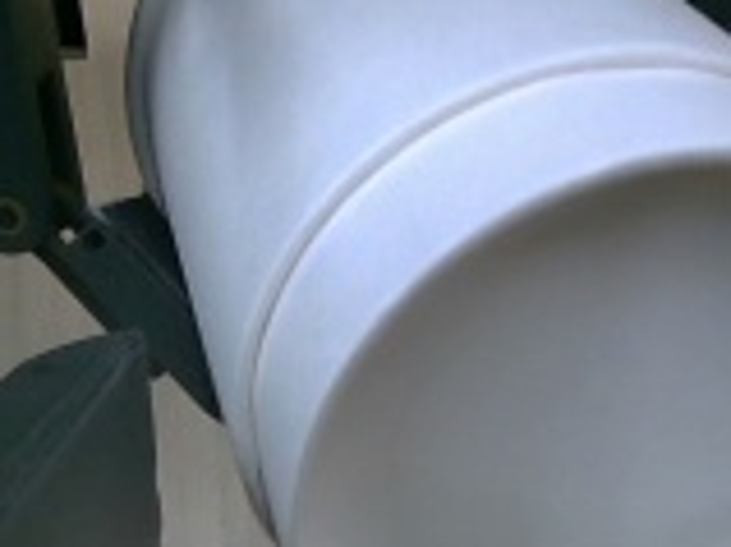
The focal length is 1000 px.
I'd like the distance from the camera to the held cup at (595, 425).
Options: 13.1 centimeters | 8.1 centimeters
8.1 centimeters

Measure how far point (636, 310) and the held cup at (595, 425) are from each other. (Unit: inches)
0.4 inches

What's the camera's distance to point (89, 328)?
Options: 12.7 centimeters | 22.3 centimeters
22.3 centimeters

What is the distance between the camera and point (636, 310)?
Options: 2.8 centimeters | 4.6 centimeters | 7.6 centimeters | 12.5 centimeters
7.6 centimeters

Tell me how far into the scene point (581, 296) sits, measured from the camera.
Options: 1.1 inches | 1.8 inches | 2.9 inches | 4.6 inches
2.9 inches

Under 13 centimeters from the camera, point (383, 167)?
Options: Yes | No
Yes

